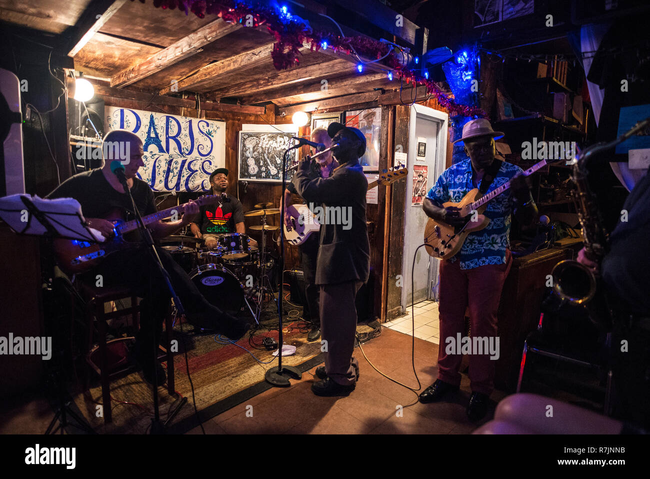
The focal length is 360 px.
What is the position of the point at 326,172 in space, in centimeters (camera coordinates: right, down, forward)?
(2, -74, 401)

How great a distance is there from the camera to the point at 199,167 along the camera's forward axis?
251 inches

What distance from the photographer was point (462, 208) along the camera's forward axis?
10.1ft

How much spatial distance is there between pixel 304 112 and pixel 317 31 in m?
2.87

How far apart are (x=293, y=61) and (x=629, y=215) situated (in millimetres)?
3084

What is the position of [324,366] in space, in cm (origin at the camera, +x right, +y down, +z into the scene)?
(0, 127, 360)

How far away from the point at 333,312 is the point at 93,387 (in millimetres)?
2344

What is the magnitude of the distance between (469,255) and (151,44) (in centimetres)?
421

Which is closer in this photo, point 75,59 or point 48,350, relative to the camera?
point 48,350

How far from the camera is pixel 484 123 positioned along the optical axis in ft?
9.72

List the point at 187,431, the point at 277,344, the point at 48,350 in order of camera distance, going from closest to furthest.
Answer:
the point at 187,431 < the point at 48,350 < the point at 277,344

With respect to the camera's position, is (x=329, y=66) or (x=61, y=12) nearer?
(x=61, y=12)

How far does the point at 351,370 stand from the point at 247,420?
99 centimetres

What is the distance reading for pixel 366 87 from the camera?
520cm

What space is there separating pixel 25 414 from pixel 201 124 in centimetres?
488

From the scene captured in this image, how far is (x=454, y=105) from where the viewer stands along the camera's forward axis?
180 inches

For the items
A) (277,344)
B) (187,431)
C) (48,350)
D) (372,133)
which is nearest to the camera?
(187,431)

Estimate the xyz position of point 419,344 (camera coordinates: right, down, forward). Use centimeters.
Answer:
(115, 128, 442)

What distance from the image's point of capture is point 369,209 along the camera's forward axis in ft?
18.0

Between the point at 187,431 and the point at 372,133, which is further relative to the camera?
the point at 372,133

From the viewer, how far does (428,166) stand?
5.87 meters

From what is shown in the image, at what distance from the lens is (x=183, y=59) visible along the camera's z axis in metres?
4.39

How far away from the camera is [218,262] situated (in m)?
4.85
